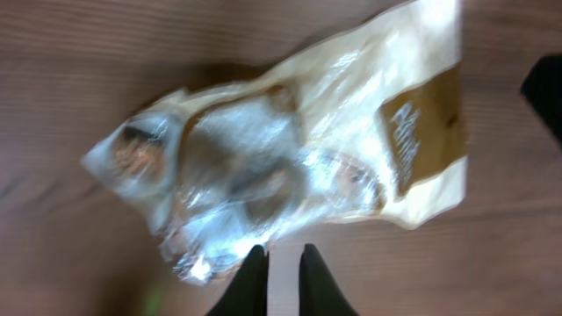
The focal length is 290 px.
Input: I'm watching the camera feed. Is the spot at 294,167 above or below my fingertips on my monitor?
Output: The spot at 294,167 appears above the fingertips in the camera image.
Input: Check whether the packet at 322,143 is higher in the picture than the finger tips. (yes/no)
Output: Yes.
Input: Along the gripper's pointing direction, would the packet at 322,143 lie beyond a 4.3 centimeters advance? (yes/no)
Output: yes
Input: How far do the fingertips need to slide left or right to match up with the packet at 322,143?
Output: Roughly 2.7 centimeters right.
